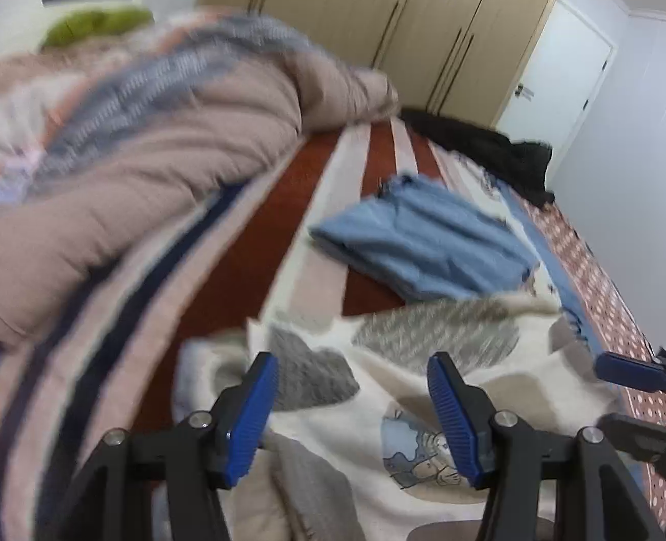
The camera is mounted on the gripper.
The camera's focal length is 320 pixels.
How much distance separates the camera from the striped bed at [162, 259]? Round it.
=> 32 cm, roughly.
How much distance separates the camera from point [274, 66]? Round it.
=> 57 cm, roughly.
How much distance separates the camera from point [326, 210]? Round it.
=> 49 cm, roughly.
